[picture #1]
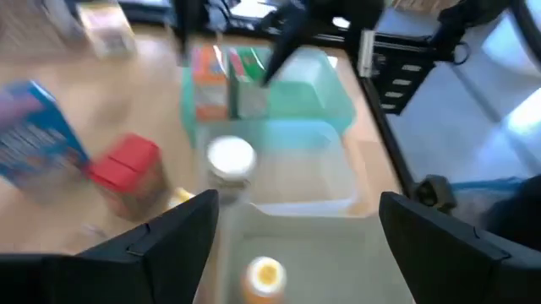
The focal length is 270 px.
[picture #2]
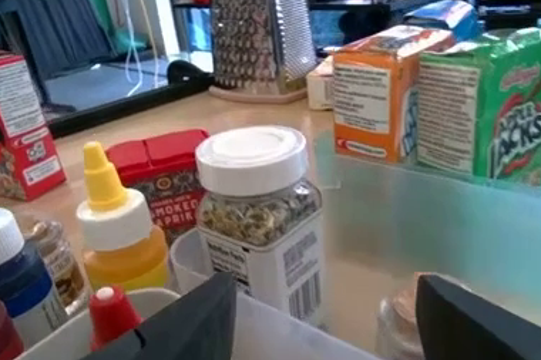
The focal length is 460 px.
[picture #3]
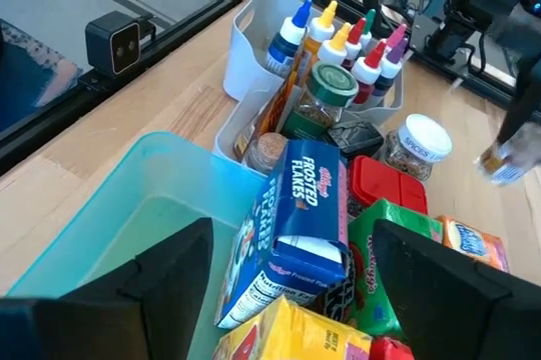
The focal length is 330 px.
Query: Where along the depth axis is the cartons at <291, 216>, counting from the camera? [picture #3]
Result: Depth: 5.8 inches.
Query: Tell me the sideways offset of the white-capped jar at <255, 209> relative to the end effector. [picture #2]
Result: Close to 0.8 inches to the left.
